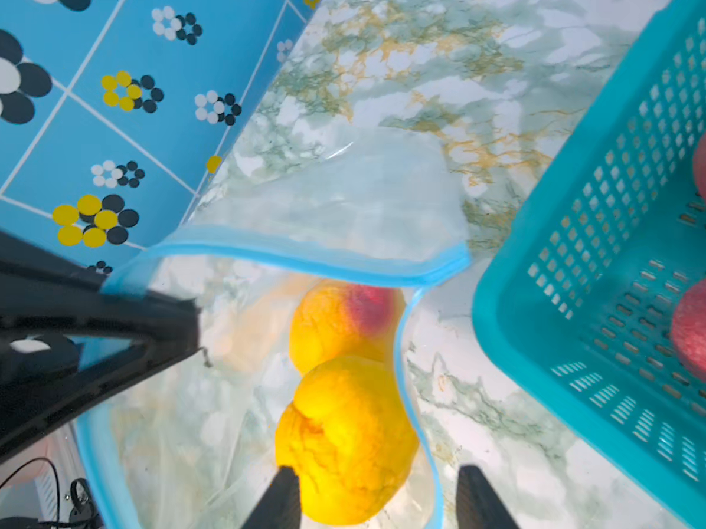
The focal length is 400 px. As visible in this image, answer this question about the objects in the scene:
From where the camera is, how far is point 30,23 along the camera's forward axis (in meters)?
0.450

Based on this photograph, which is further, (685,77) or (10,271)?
(685,77)

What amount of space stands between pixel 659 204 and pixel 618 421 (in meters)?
0.175

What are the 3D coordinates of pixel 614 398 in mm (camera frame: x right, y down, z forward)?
(145, 69, 212)

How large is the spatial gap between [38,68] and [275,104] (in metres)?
0.269

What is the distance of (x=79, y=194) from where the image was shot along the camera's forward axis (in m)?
0.544

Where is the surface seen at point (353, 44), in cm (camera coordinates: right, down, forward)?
(0.3, -26.7, 51.4)

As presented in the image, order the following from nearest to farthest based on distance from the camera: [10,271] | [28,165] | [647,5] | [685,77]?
[10,271] → [685,77] → [647,5] → [28,165]

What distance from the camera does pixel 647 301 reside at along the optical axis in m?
0.262

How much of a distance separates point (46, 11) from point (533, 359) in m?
0.589

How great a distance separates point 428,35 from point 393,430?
0.431 m

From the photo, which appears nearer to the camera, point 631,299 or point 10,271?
point 10,271

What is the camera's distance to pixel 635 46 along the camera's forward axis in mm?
217

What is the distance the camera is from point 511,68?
1.245 feet

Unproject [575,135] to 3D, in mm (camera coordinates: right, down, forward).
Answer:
(126, -68, 218)

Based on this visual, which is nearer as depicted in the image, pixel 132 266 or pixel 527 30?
pixel 132 266

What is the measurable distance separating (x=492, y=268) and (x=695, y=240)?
16.0 cm

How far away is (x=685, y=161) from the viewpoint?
10.70 inches

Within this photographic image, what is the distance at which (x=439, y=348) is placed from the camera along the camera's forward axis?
32.5 cm

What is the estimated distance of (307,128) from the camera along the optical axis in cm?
50.4

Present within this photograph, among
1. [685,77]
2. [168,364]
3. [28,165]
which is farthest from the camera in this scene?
[28,165]

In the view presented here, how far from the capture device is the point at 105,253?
0.595 meters

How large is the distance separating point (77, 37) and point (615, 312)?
0.615 meters
